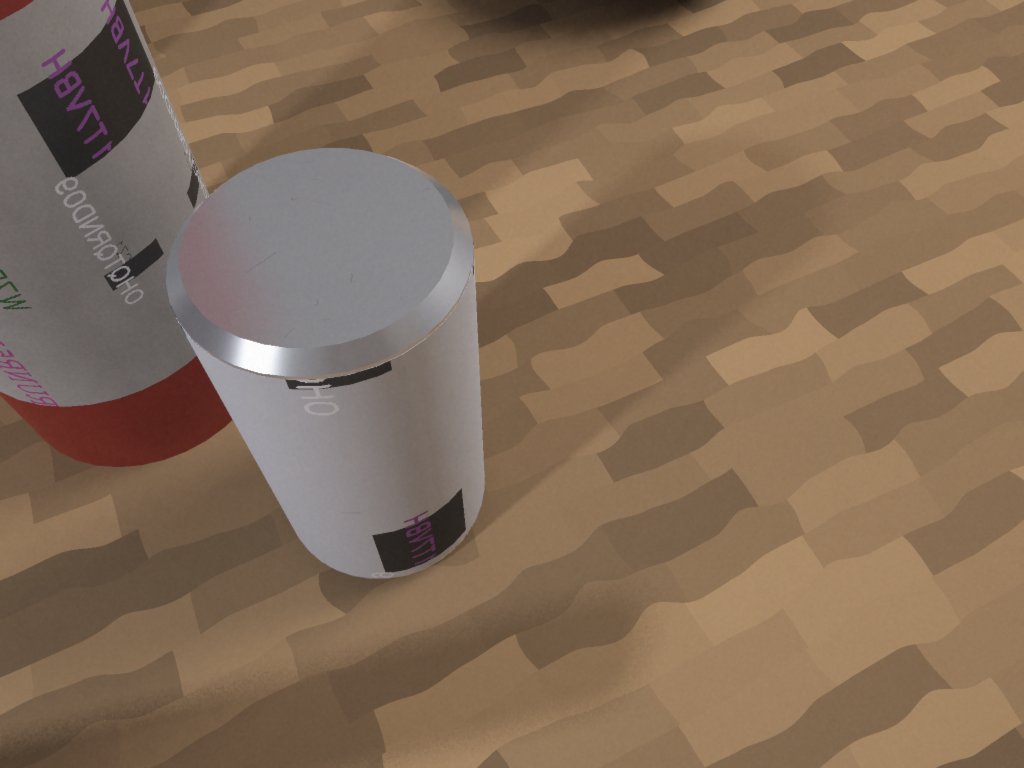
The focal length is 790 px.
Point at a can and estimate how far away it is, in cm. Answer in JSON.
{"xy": [344, 349], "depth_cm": 15.4}
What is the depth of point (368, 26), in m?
0.420
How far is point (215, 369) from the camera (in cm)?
16.4
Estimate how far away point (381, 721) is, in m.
0.230
